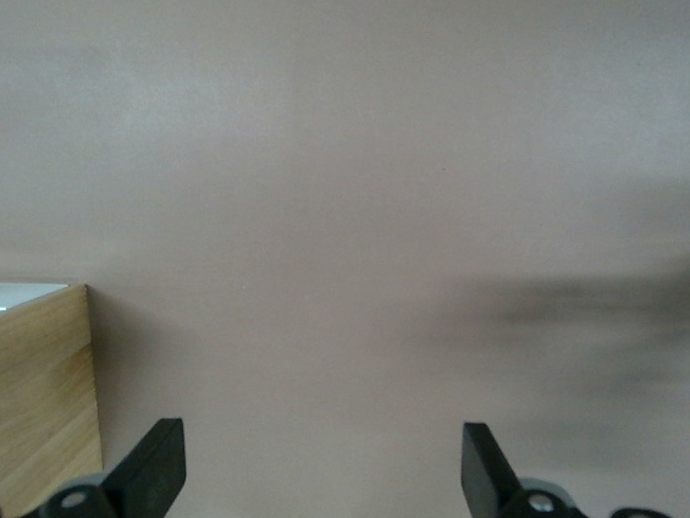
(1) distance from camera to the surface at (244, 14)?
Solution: roughly 512 mm
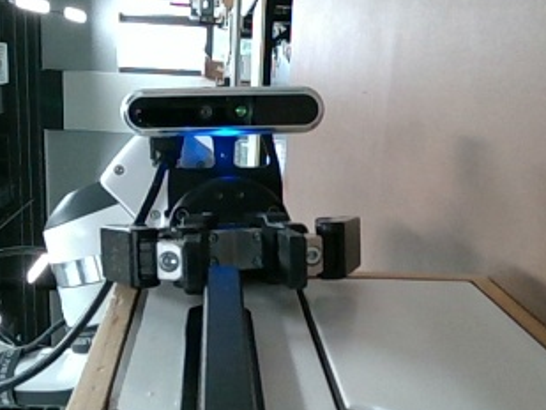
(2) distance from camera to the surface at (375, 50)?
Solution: roughly 696 mm
